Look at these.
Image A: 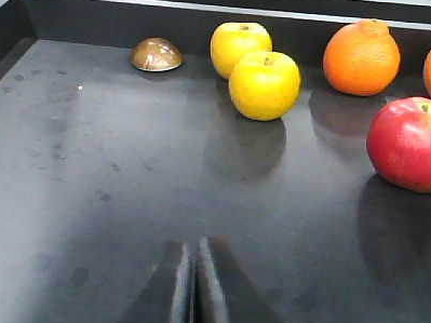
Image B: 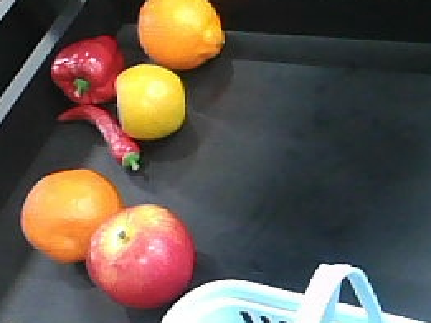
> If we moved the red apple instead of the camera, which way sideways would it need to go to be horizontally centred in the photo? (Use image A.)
Left
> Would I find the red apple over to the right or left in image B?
Left
